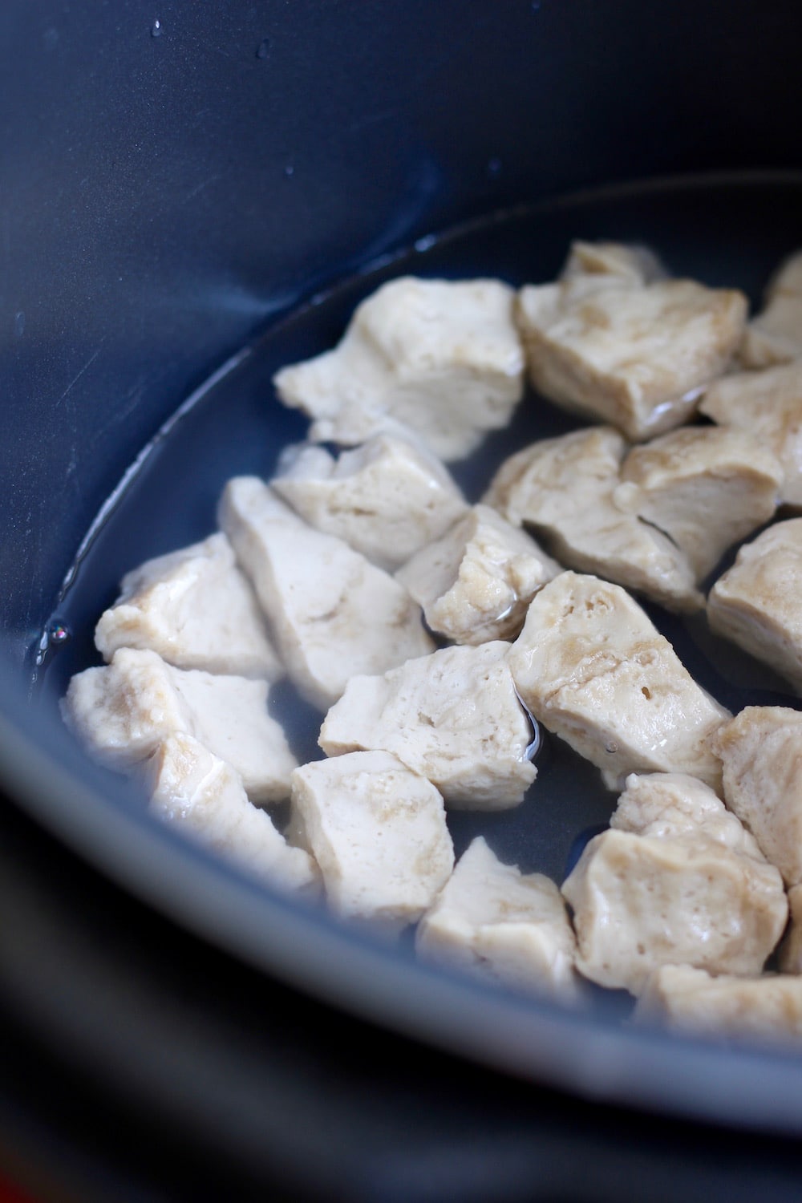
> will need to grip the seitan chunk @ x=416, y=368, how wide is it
about 1.7 inches
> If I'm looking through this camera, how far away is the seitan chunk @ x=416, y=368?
about 12.1 inches
